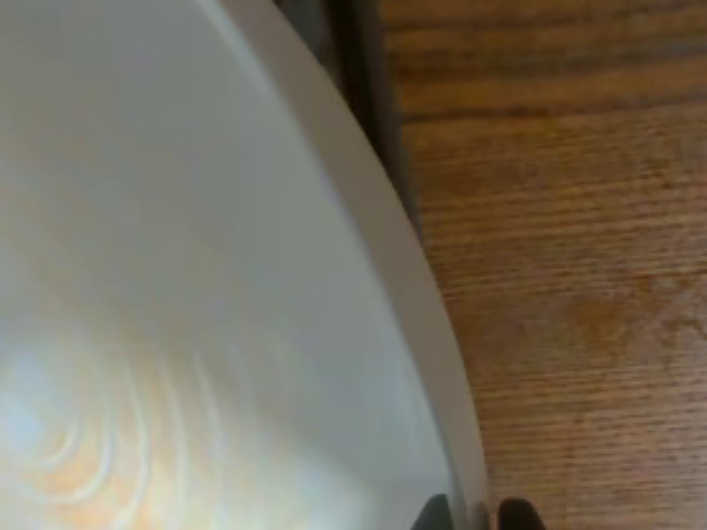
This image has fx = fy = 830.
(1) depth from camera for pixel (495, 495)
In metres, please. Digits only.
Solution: 0.210
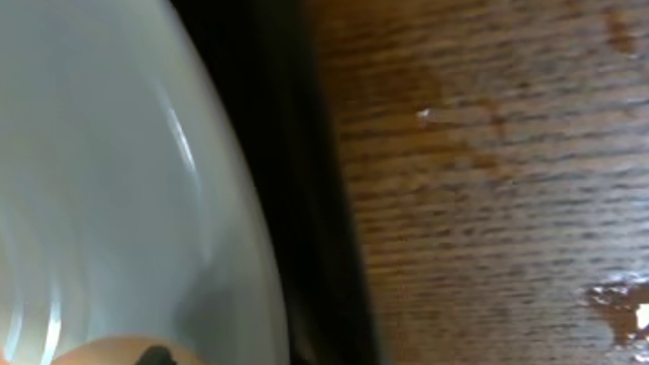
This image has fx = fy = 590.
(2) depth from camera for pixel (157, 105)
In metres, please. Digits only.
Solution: 0.078
